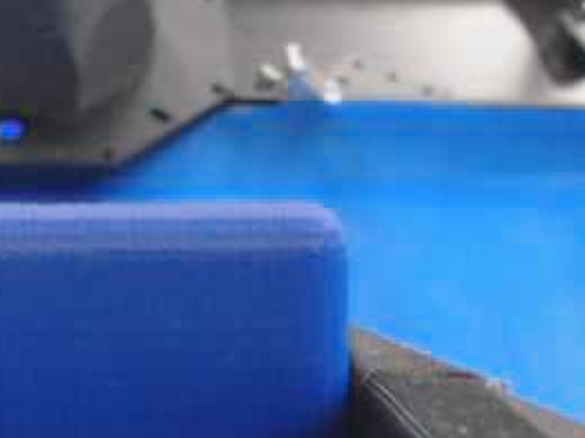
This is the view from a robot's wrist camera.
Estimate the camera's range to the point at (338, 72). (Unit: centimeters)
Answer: Close to 75.9 centimeters.
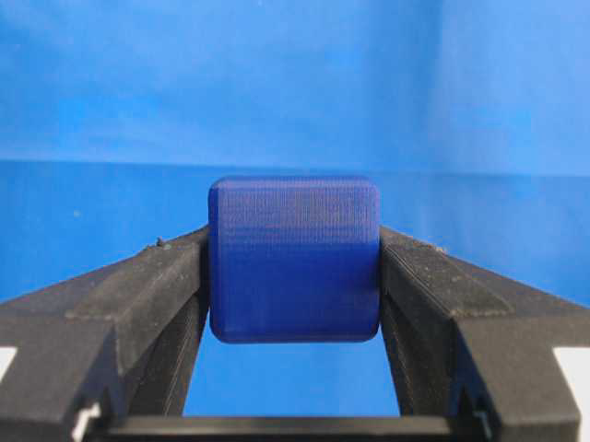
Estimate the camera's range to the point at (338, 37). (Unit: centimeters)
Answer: Close to 45.5 centimeters.
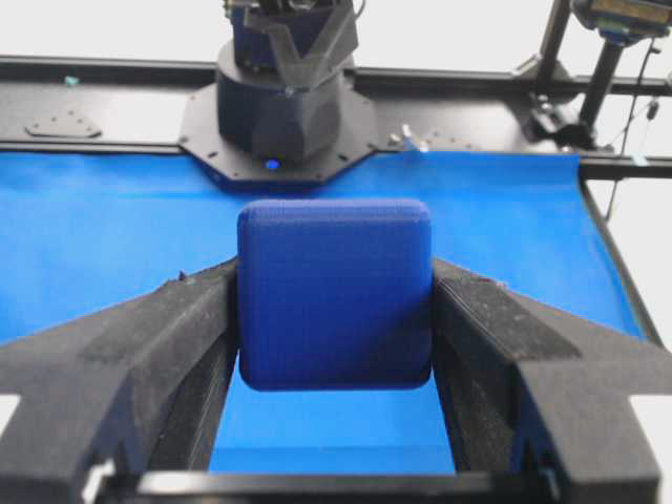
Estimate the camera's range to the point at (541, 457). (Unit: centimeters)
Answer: Close to 8.0 centimeters.
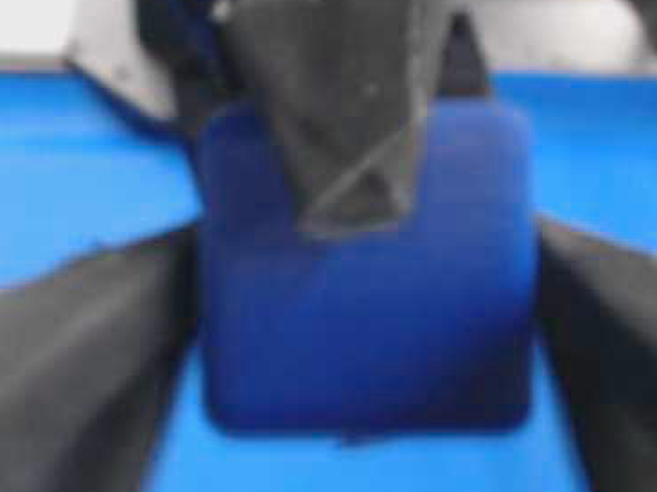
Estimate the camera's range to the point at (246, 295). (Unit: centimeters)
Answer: Close to 14.7 centimeters.
